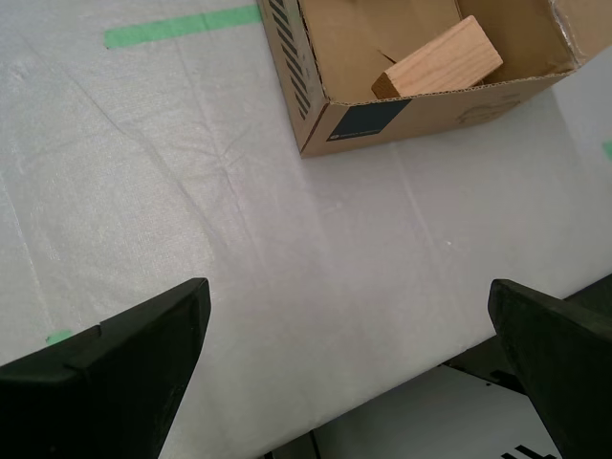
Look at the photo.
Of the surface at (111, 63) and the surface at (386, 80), the surface at (111, 63) is lower.
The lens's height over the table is 34 cm.
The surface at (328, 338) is 0 cm above the table.
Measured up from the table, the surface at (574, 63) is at 11 cm.
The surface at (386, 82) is 3 cm above the table.
